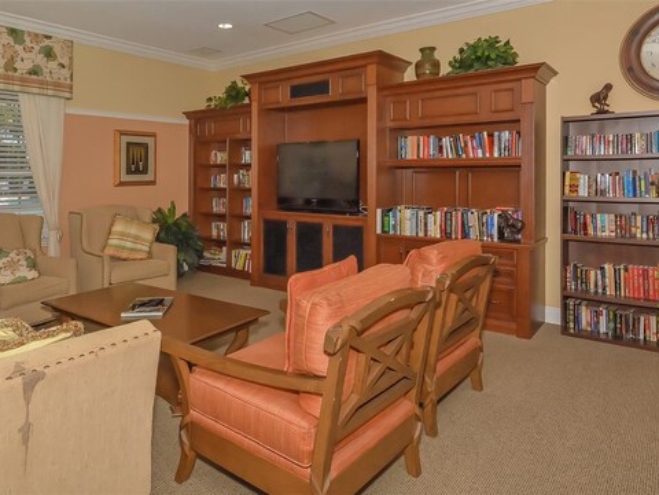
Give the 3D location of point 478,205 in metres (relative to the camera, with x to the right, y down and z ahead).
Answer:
(1.32, -0.37, 4.93)

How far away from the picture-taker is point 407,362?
6.92ft

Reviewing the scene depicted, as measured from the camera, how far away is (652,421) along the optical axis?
2900 millimetres

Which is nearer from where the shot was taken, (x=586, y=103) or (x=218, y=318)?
(x=218, y=318)

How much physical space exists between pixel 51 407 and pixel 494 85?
4.12 metres

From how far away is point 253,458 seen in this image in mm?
1926

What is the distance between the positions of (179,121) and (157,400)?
184 inches

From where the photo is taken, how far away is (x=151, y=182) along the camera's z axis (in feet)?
21.5

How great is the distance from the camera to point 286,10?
16.5 ft

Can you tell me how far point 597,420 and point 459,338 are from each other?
0.83 m

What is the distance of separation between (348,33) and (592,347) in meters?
3.84

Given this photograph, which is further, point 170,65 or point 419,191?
point 170,65

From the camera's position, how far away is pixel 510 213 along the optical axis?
4.51 meters

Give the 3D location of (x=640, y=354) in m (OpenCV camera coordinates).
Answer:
(2.21, 0.76, 4.00)

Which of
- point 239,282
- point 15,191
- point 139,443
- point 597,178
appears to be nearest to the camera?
point 139,443

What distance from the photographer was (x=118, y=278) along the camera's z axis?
15.8 ft

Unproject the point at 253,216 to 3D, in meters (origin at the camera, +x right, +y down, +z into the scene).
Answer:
(-0.86, -0.35, 6.04)

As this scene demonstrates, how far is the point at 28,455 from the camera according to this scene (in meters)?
1.17

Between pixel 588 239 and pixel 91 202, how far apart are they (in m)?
4.94

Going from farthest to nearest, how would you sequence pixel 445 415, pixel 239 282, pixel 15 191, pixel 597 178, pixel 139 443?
pixel 239 282, pixel 15 191, pixel 597 178, pixel 445 415, pixel 139 443

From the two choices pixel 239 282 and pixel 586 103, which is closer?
pixel 586 103

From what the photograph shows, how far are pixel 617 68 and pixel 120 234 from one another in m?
4.55

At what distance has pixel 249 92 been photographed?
630 centimetres
